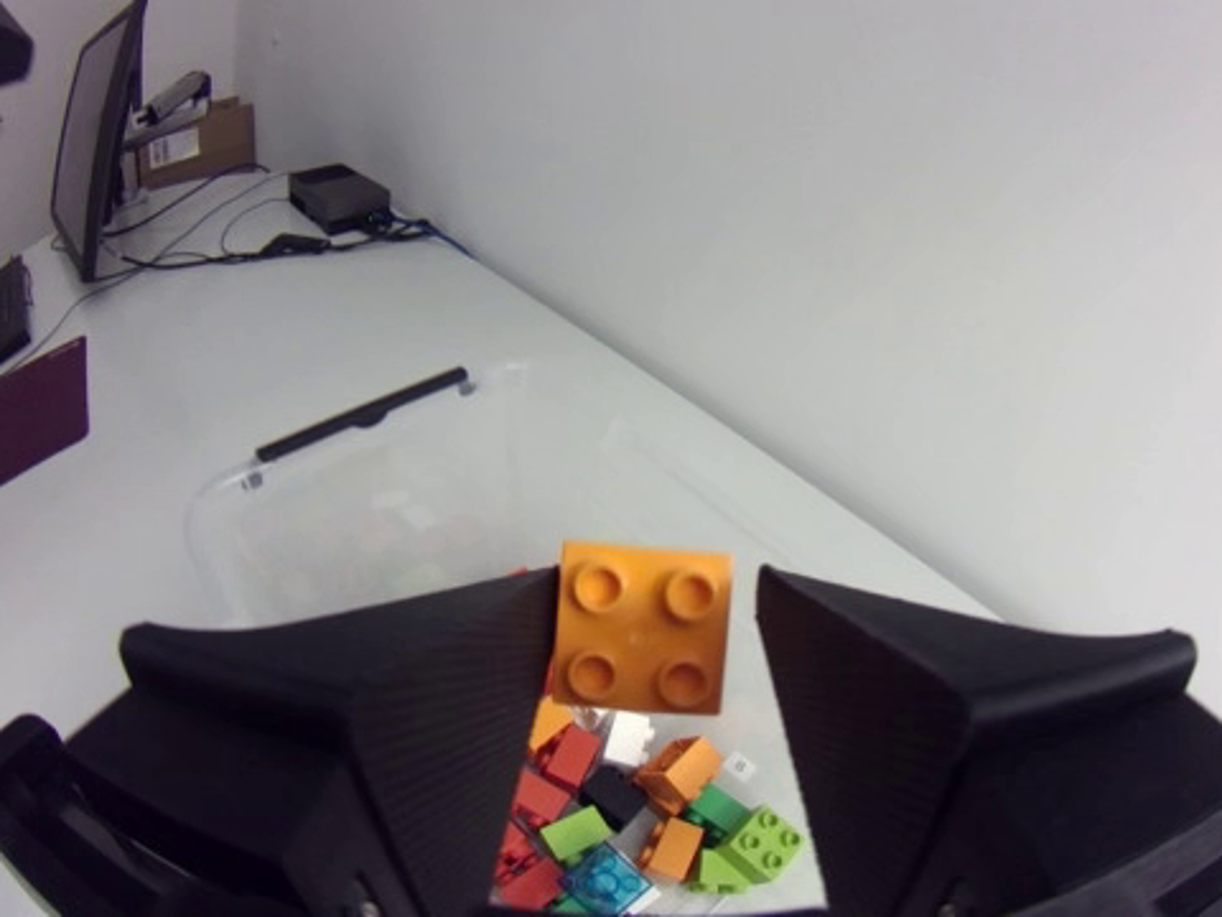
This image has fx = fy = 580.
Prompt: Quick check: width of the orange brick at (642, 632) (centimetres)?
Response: About 3.3 centimetres.

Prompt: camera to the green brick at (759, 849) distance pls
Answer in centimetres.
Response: About 22.3 centimetres.

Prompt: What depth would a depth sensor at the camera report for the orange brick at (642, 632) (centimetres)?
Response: About 11.0 centimetres.

